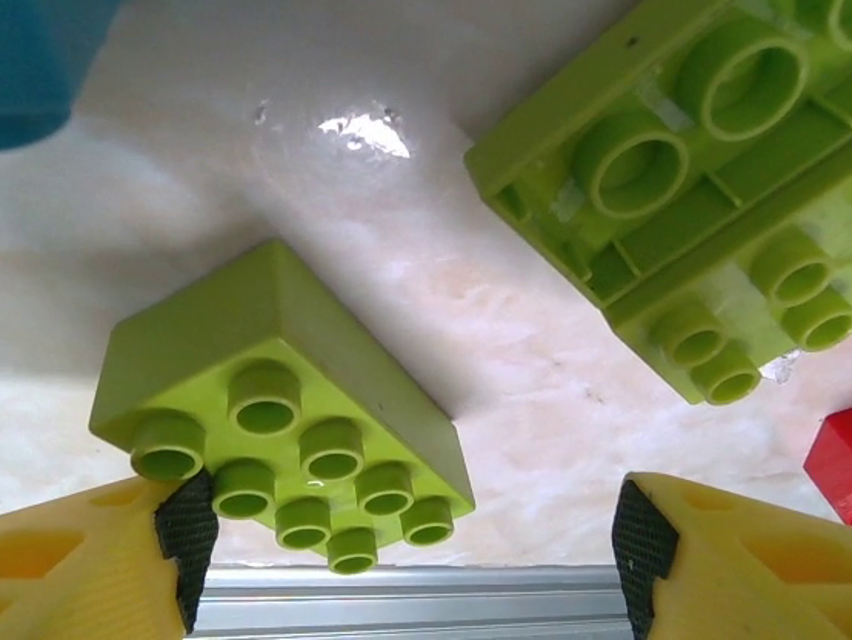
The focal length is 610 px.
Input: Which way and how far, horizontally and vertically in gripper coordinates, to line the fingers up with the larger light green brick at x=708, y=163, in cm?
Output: 4.1 cm to the right, 4.9 cm up
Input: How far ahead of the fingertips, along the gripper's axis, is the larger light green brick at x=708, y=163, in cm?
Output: 1.2 cm
